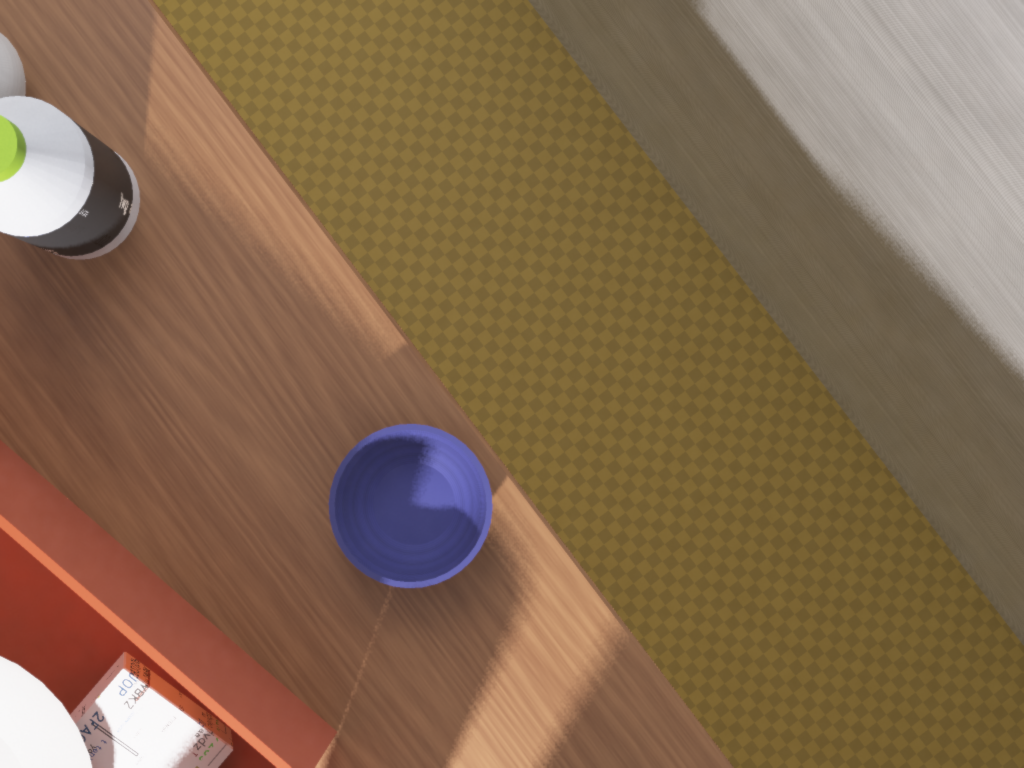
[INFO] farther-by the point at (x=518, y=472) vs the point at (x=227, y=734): 0.733 m
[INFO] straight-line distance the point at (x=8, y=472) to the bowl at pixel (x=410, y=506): 0.203 m
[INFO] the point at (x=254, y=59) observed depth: 1.547 m
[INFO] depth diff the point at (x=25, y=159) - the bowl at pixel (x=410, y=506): -0.123 m
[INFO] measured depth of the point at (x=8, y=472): 0.773 m
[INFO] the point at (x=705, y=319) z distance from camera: 1.535 m
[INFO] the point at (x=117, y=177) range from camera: 0.778 m
